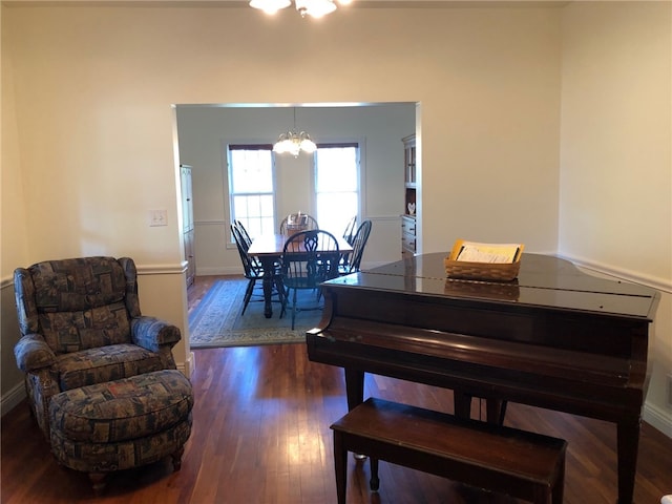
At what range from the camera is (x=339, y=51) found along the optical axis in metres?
3.39

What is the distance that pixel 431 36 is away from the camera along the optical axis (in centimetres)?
343

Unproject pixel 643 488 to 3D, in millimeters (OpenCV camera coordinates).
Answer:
(1346, 1038, 2191)

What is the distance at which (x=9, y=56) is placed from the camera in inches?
125

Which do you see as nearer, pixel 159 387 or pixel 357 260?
pixel 159 387

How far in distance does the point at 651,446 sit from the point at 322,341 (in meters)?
1.81

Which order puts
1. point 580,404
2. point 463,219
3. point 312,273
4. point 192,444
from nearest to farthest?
1. point 580,404
2. point 192,444
3. point 463,219
4. point 312,273

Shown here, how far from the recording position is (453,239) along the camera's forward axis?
11.9 feet

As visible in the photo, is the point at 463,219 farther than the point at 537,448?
Yes

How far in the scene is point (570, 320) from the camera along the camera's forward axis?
168 centimetres

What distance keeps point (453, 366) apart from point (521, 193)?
7.14 ft

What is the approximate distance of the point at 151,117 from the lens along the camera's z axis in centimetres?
334

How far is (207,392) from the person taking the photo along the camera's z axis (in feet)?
10.9

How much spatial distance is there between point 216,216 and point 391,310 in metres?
5.86

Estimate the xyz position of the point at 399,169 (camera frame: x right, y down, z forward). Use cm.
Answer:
(96, -124, 755)

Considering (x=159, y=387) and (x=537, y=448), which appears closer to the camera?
(x=537, y=448)

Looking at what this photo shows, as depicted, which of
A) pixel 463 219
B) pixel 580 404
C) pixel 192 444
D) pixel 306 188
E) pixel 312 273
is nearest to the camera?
pixel 580 404

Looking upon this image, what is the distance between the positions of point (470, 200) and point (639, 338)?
212 cm

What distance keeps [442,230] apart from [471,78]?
1079 millimetres

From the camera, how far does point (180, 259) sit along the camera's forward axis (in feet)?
11.5

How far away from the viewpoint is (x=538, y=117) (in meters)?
3.53

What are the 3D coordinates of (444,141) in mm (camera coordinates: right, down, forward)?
(768, -783, 3533)

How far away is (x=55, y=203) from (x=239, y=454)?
6.90ft
